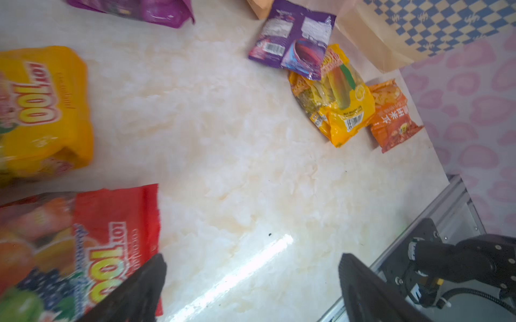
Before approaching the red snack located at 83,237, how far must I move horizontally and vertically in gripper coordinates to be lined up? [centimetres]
Move the gripper 15.3 centimetres left and 4.6 centimetres down.
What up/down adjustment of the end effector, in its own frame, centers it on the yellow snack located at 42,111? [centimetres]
Go 5.0 centimetres up.
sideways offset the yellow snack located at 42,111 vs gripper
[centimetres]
I'd say 20.0 centimetres left.
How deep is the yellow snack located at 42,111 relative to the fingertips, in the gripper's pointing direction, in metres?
I'd say 0.117 metres.
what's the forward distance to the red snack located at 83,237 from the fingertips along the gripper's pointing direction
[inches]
2.4 inches.
